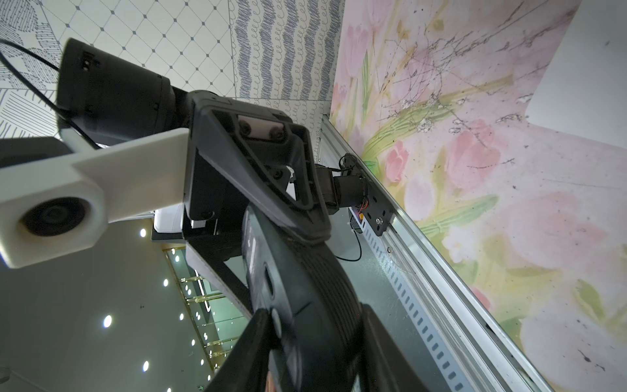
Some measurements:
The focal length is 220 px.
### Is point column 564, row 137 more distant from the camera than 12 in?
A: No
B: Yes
A

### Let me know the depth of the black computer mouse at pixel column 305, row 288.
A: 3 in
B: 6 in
A

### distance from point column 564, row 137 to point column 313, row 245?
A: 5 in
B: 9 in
B

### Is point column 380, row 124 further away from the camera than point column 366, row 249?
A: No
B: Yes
A

